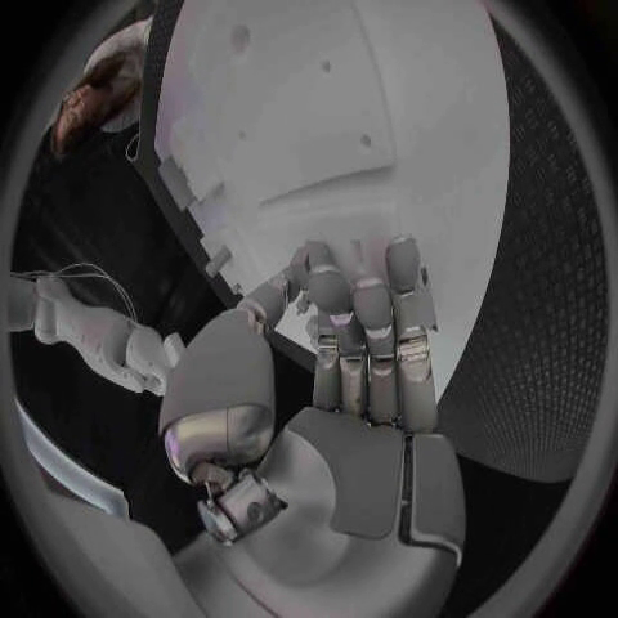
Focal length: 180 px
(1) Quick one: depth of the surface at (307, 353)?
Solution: 14.1 inches.
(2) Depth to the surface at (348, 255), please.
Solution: 4.3 inches.
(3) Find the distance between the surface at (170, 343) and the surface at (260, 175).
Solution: 11.4 inches.
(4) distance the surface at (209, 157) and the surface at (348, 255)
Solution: 5.7 inches.
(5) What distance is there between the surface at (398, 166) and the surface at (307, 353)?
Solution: 12.7 inches.
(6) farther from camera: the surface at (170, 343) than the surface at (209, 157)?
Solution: Yes.
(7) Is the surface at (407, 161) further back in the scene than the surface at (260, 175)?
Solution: No.
